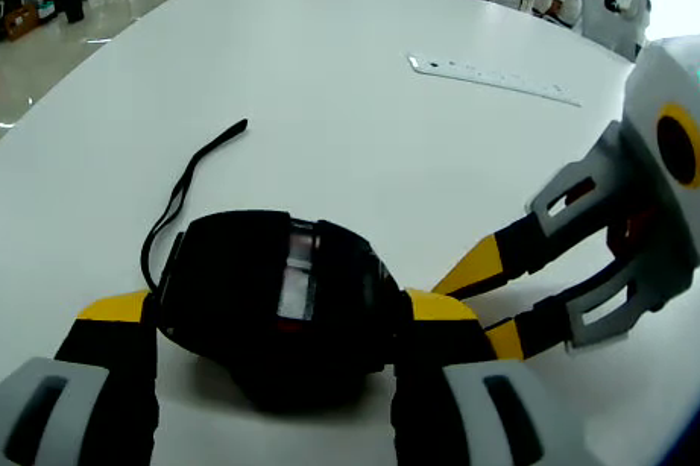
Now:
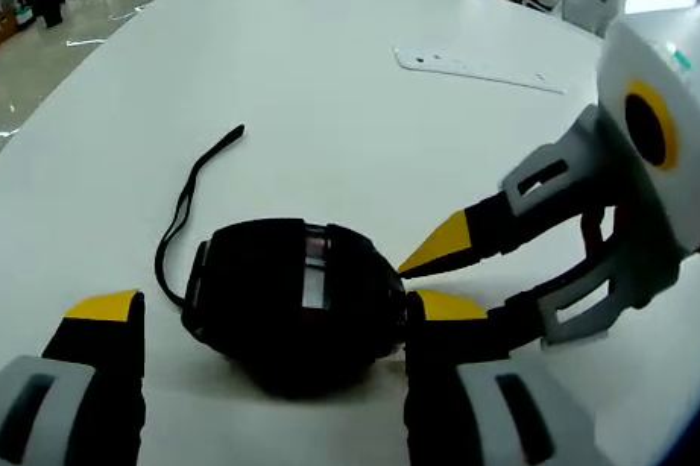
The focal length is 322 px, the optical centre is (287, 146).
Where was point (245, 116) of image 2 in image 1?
[250, 111]
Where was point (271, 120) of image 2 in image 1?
[276, 117]
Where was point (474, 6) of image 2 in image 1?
[493, 18]
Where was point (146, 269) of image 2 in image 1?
[132, 259]
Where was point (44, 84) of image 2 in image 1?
[62, 78]
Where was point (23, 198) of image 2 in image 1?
[22, 181]
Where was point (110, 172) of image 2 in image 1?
[108, 160]
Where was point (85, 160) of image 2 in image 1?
[86, 147]
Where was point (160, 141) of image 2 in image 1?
[161, 133]
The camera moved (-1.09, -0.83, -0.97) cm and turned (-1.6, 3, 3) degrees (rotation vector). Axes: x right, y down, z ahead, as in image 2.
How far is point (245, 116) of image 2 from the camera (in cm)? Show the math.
Same point in image 1: (250, 111)
Lens distortion: small
Without the rotation = (250, 111) rotated by (1.6, -3, -3) degrees = (231, 104)
Disparity in x = 231 − 245 = -14 px
Pixels from centre = 231 − 287 = -56 px
Depth = (focal length × move right − pixels from centre × move ahead) ÷ disparity = (322 × (-1.09) − (-56) × (-0.97)) ÷ (-14) = (-350.98 − 54.32) ÷ (-14) = -405.3 ÷ (-14) = 28.9 cm
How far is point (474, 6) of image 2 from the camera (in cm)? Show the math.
Same point in image 1: (493, 18)
Lens distortion: too large to triangulate
Depth ≈ 64.9 cm
